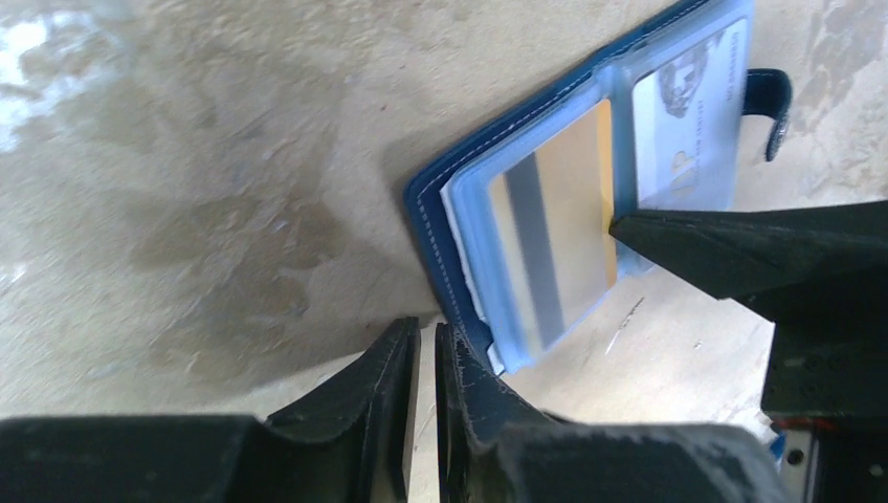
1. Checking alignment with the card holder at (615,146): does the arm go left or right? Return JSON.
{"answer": "right"}
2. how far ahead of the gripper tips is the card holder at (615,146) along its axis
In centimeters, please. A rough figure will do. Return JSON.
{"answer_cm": 5}
